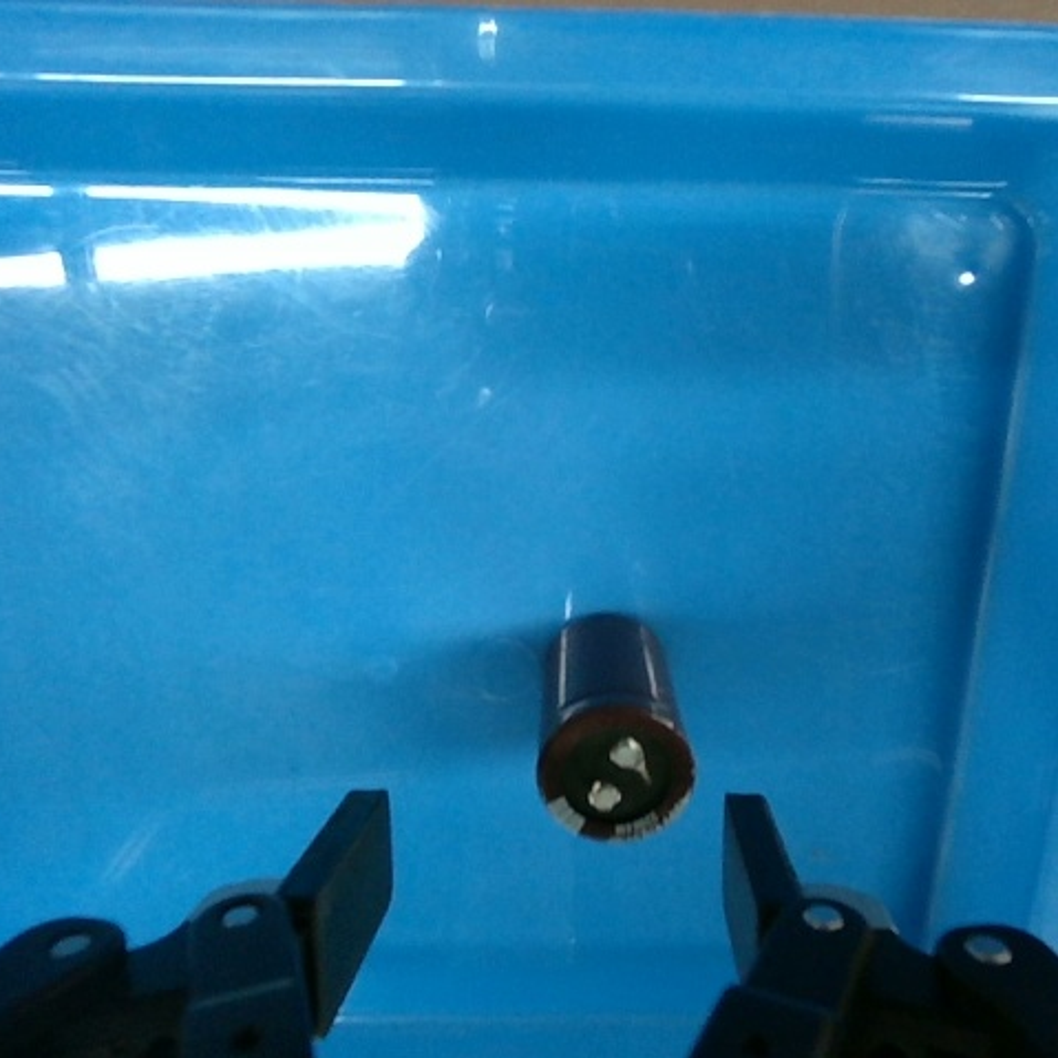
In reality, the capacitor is 26 mm wide.
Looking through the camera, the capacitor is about 155 mm away.
